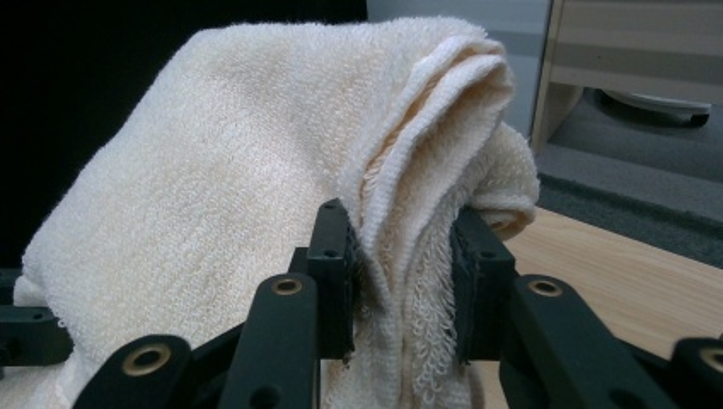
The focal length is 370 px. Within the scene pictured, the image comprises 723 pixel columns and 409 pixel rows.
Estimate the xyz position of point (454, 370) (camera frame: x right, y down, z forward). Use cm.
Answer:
(2.1, 3.8, 8.4)

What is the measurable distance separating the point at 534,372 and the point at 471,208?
0.130 ft

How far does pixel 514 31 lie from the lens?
4.022ft

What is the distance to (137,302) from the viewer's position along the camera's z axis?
109 millimetres

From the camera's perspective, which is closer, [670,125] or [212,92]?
[212,92]

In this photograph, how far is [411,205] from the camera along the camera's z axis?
0.083 meters

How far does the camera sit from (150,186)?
0.118 meters

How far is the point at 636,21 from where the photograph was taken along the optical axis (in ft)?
3.394

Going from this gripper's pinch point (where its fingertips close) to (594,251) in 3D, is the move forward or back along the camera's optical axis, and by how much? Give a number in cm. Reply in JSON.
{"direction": "forward", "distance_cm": 28.4}

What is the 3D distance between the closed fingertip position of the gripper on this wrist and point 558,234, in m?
0.378

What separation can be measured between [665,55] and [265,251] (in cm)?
136.3

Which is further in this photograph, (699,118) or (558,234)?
(699,118)

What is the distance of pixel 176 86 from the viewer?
12.7cm

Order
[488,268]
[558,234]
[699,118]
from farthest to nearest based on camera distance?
[699,118]
[558,234]
[488,268]

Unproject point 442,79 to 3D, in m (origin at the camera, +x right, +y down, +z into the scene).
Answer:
(0.017, -0.026, 0.076)

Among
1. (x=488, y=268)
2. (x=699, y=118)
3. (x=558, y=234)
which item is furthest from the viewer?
(x=699, y=118)

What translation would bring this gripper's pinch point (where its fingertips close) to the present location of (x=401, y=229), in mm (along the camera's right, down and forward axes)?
(0, -1, -29)

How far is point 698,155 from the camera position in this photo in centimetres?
131.8

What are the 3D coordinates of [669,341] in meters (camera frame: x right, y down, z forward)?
(0.263, 0.118, 0.314)

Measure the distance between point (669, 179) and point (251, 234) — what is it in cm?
158.1

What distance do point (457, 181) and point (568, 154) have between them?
5.186ft

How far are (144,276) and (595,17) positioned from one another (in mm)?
1361

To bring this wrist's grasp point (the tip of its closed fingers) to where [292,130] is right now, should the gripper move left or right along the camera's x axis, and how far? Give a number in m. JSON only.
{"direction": "left", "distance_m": 0.028}

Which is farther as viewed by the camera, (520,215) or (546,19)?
(546,19)

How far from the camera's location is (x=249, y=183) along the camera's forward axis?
108mm

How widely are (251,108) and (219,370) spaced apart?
0.076m

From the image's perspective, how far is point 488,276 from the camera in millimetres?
73
